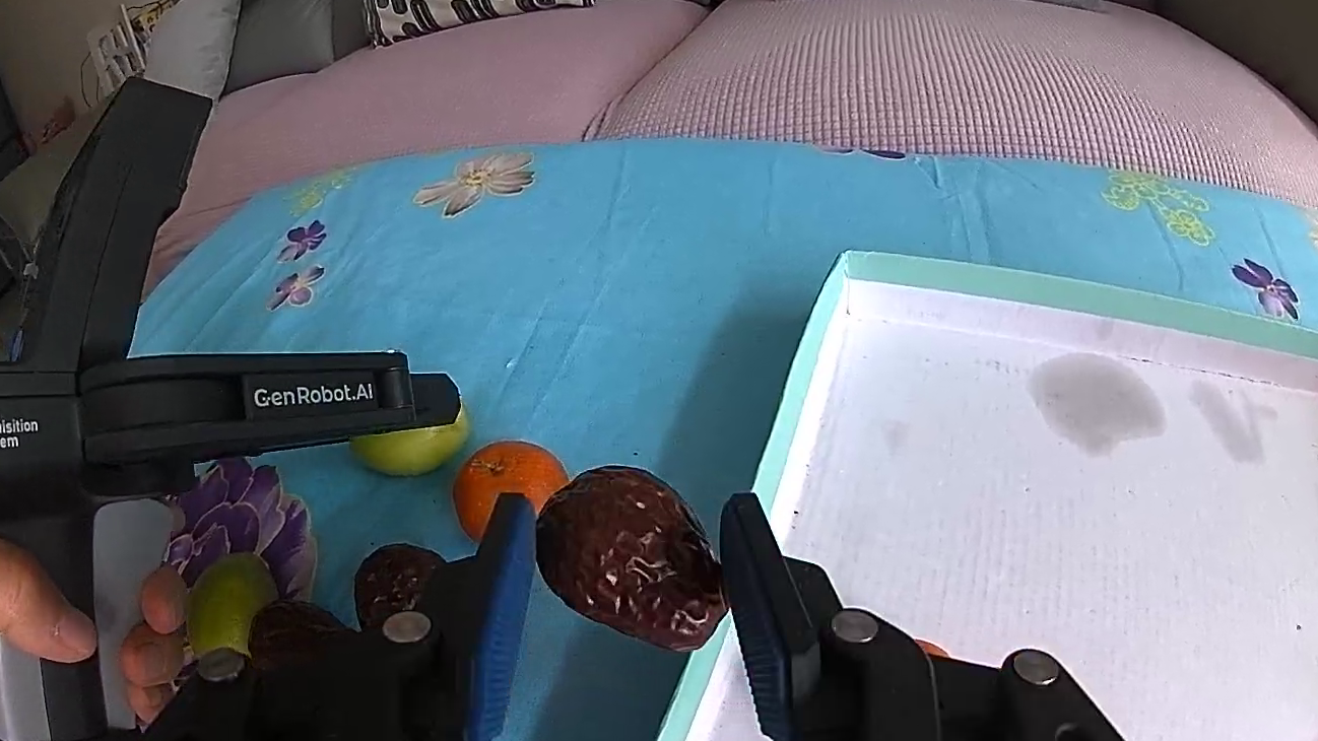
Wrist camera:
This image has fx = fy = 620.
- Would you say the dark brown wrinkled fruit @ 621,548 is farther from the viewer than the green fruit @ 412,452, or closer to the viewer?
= closer
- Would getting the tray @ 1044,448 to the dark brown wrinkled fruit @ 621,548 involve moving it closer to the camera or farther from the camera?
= closer
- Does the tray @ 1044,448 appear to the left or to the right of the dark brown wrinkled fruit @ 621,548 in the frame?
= right
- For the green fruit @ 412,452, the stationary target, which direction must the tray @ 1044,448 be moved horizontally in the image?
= left
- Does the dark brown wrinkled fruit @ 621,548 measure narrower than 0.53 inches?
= No
